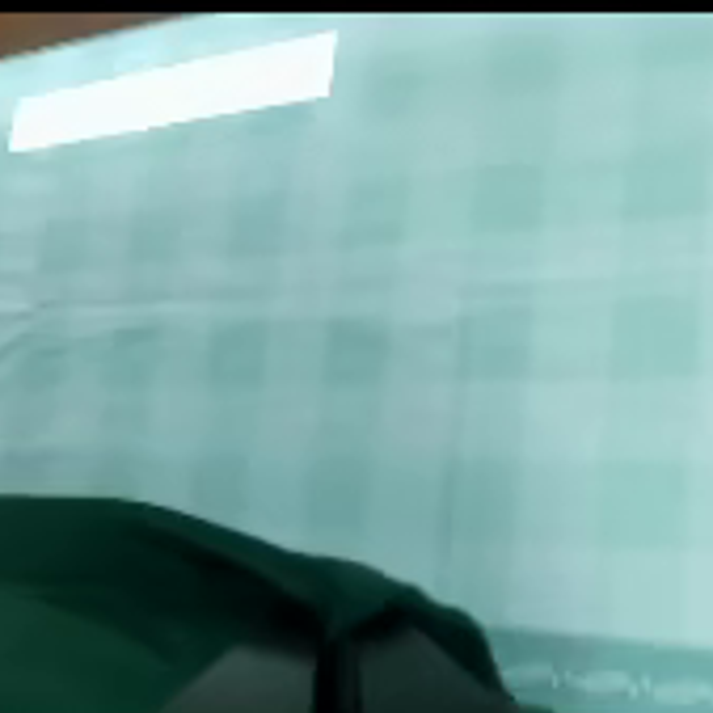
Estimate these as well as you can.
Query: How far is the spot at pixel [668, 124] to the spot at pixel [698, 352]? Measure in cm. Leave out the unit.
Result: 12.3
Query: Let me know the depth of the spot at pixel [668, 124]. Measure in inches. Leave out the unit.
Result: 19.8
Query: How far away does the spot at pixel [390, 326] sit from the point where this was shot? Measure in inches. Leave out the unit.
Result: 21.1
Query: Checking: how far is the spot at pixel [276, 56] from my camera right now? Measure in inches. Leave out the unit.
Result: 24.8
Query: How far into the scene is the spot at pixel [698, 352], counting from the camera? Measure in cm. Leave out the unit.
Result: 46.1
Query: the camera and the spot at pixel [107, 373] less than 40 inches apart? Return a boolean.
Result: true
